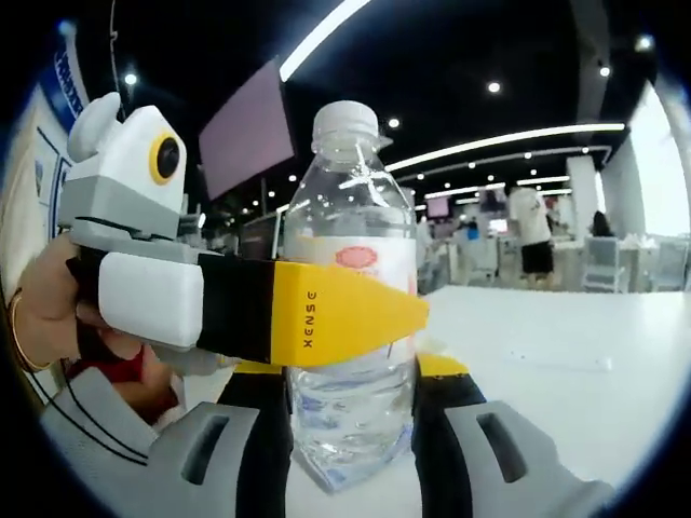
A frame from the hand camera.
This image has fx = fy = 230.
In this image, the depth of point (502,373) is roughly 33 centimeters.
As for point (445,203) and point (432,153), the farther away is point (432,153).
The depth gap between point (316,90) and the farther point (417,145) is 148 centimeters.
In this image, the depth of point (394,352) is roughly 8 centimeters.
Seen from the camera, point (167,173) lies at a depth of 9 centimeters.
